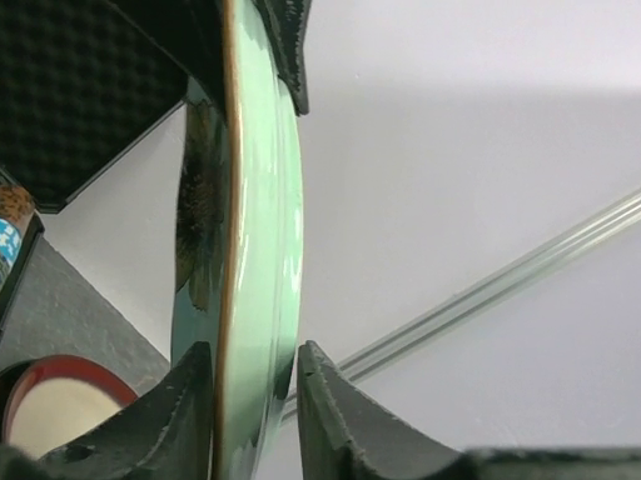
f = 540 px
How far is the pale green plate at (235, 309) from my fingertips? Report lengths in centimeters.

About 4.2 cm from the pale green plate at (235, 309).

